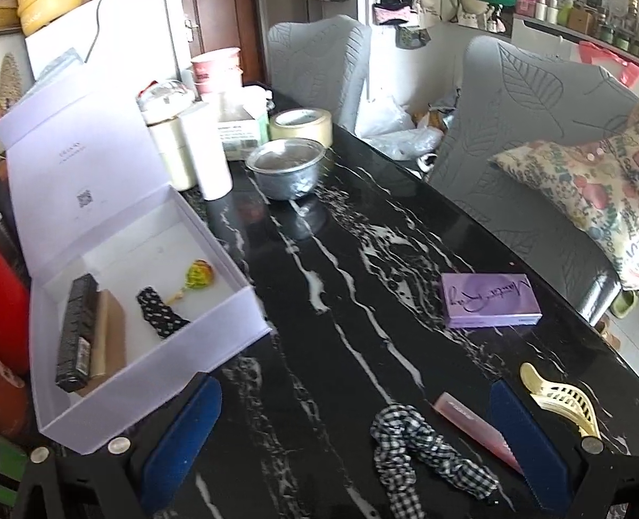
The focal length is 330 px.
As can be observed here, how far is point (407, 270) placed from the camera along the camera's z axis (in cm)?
31.1

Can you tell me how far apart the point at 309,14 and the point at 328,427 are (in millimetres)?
3193

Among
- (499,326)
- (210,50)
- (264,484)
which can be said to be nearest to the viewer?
(264,484)

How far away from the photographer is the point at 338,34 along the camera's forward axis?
2.014 ft

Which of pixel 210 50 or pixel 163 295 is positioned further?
pixel 210 50

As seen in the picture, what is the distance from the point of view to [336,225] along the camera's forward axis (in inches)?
14.49

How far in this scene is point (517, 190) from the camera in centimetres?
43.4

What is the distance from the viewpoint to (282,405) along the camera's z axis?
8.94 inches

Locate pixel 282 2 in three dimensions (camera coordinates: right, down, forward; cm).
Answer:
(-44.1, -256.6, 251.4)

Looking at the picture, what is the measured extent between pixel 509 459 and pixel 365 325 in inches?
6.32

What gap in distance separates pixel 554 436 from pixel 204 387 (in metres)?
0.106

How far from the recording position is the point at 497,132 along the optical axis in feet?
1.487

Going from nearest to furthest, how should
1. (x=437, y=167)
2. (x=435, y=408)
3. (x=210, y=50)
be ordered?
(x=435, y=408)
(x=437, y=167)
(x=210, y=50)

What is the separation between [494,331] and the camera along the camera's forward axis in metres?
0.250

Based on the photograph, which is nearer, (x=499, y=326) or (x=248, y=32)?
(x=499, y=326)

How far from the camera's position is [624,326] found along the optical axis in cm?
90.9

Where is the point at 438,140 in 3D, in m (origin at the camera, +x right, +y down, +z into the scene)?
(0.663, -0.695, 1.700)

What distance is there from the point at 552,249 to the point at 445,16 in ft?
7.036

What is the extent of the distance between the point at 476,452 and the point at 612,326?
1.329m

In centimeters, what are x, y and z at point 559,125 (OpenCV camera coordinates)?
(35.3, -21.2, 36.5)

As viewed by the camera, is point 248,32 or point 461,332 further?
point 248,32

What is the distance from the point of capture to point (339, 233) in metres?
0.359

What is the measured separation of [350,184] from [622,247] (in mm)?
362
